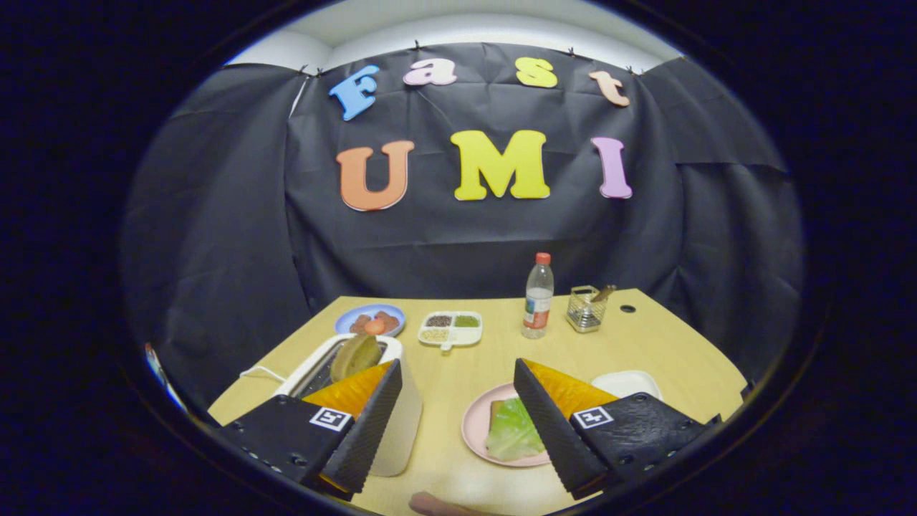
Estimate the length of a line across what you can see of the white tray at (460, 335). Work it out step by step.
Physical size ≈ 15.6 cm
Opposite edges: (418, 331), (482, 331)
Apparent size = 482 - 418 = 64 px
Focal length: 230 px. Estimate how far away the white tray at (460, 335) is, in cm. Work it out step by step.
Distance from the camera = focal length · physical size / apparent size = 230 · 15.6 / 64 = 56.1 cm
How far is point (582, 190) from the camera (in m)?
0.77
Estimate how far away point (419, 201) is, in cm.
80.1
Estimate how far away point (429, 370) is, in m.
0.41
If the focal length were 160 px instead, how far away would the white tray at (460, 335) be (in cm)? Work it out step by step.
Distance from the camera = focal length · physical size / apparent size = 160 · 15.6 / 64 = 39.0 cm
